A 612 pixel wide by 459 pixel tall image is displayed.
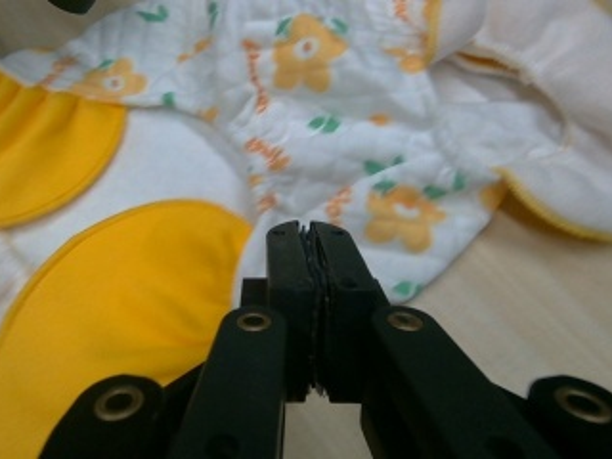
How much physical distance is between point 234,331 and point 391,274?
0.069 metres

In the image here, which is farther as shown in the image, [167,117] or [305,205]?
[167,117]

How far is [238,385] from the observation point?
0.055 m

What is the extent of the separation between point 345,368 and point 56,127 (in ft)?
0.523

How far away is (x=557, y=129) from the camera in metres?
0.192

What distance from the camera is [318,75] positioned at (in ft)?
0.507

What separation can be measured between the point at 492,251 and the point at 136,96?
15.8cm

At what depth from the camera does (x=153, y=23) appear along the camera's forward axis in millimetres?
198

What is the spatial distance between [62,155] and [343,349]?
146mm

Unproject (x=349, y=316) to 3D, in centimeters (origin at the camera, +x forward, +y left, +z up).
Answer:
(7.4, -0.7, -1.5)

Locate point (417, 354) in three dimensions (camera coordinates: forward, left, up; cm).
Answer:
(6.2, -1.6, -1.8)

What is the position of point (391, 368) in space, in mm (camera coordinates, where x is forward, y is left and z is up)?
(62, -12, -20)

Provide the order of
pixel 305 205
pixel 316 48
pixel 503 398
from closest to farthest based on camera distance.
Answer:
pixel 503 398 → pixel 305 205 → pixel 316 48

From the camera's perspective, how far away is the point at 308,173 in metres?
0.137

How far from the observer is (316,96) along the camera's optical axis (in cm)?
15.5

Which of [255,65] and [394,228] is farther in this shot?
[255,65]

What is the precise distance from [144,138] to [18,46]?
0.097 m

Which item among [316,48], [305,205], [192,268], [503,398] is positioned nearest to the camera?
[503,398]

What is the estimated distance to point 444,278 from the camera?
0.150 m

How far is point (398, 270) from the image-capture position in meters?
0.126

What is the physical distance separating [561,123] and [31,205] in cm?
22.4

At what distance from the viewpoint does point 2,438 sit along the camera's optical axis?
10.9 cm

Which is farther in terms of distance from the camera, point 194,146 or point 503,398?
point 194,146
